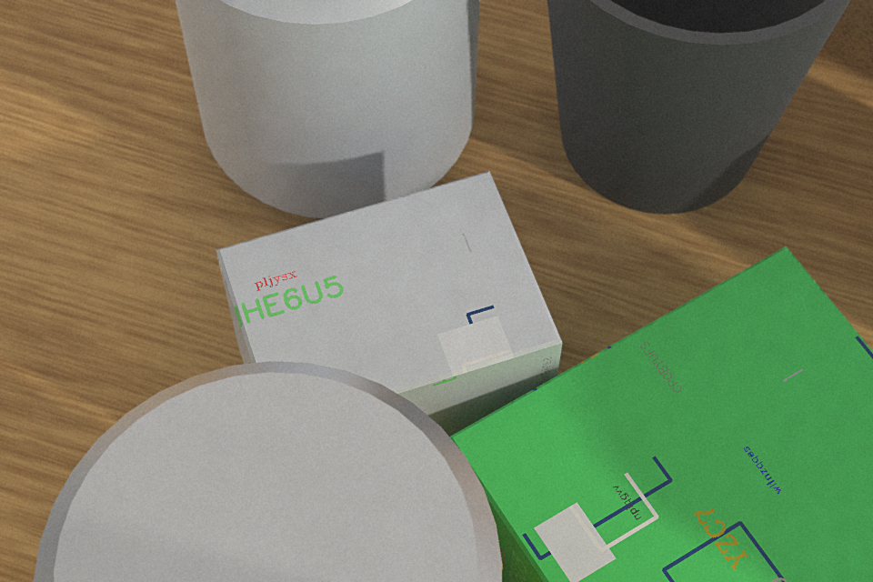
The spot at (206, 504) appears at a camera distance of 25.5 cm.
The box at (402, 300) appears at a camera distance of 34.3 cm.
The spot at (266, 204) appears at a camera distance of 41.1 cm.
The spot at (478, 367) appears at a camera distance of 33.6 cm.
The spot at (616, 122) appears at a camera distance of 37.3 cm.
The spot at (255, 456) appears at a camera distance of 25.9 cm.
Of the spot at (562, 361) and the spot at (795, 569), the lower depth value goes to the spot at (795, 569).
